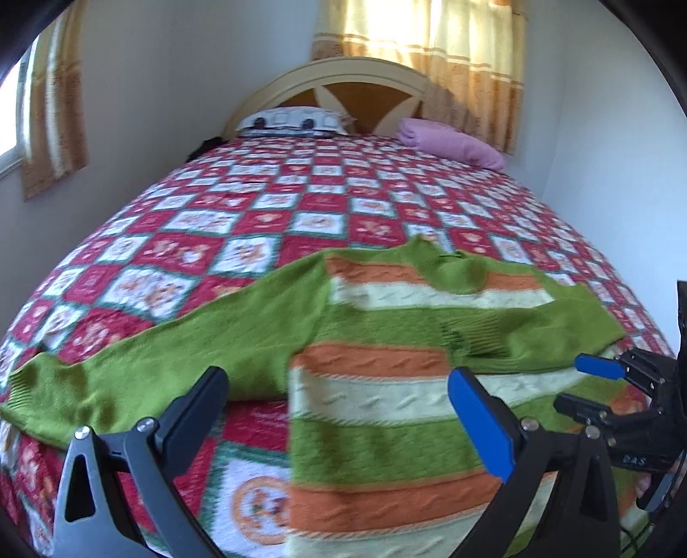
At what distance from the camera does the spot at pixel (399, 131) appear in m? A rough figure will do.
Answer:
1.35
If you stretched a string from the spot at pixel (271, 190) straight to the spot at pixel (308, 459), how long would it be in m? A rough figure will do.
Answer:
0.50
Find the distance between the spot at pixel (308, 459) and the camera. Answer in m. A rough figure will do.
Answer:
0.14
